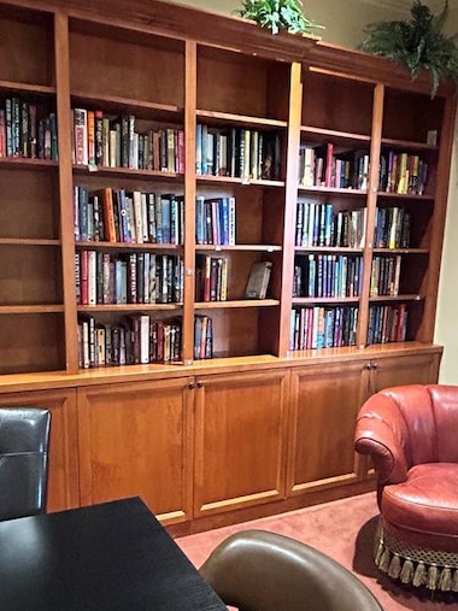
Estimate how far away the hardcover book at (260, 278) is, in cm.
297.9
